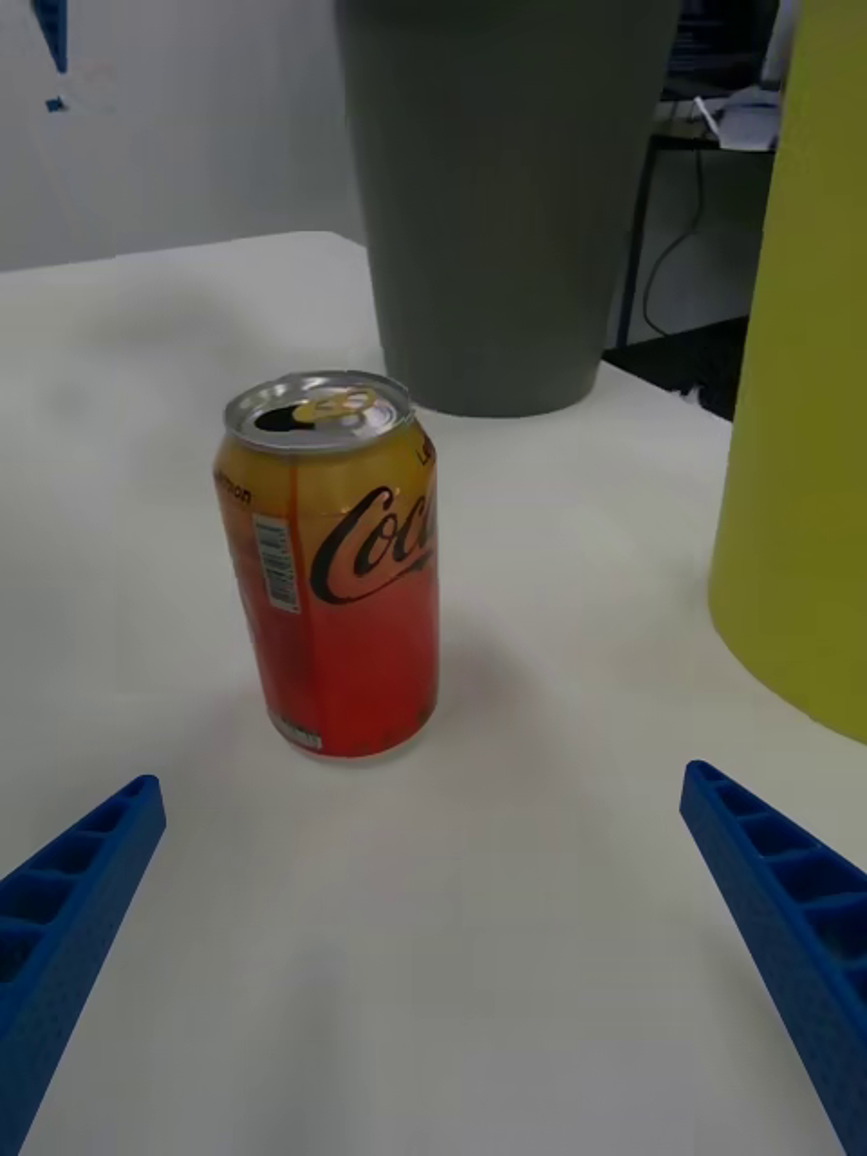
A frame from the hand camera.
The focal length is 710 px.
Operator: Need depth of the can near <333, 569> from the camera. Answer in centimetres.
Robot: ~19.7 centimetres
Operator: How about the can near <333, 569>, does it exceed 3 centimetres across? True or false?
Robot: true
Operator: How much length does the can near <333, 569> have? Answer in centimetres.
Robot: ~12.8 centimetres
